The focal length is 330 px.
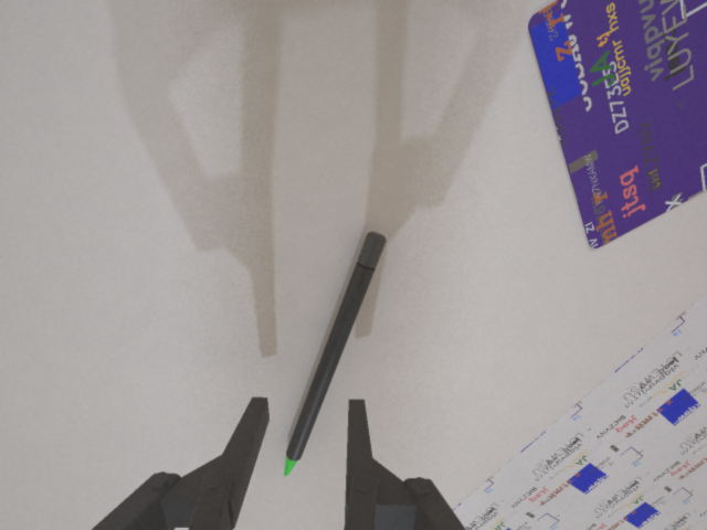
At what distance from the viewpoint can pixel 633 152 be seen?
11.8 cm

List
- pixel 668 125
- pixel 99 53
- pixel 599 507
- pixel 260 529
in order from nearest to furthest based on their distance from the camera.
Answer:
pixel 99 53 < pixel 668 125 < pixel 260 529 < pixel 599 507

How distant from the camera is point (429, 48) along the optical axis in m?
0.10

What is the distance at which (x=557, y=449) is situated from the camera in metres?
0.17

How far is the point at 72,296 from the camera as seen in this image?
0.12 m

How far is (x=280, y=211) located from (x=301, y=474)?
124 millimetres

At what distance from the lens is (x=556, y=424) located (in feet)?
0.54

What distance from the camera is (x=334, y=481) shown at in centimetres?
16.1

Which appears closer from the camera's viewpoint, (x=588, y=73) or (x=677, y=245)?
(x=588, y=73)

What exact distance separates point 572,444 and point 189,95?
22.6cm

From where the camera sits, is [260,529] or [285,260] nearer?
[285,260]

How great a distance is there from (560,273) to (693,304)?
0.07 metres

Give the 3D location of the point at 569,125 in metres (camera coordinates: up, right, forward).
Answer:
(0.047, 0.073, 0.112)

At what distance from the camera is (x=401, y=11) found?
9.6 centimetres

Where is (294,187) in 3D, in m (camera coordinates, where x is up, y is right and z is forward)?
(0.026, -0.020, 0.110)

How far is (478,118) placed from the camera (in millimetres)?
109

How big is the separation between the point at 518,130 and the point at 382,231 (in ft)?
0.18
